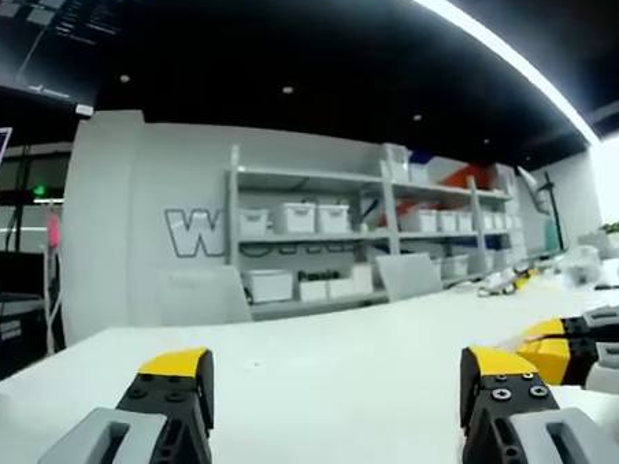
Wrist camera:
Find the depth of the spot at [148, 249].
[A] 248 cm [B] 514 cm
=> [A]
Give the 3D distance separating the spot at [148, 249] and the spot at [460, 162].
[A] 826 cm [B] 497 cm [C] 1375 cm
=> [B]
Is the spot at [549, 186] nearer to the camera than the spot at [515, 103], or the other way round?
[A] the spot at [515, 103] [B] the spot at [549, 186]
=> [B]
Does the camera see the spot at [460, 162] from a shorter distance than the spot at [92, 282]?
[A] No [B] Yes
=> [A]
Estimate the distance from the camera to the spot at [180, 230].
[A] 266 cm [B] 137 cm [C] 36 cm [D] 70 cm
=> [A]
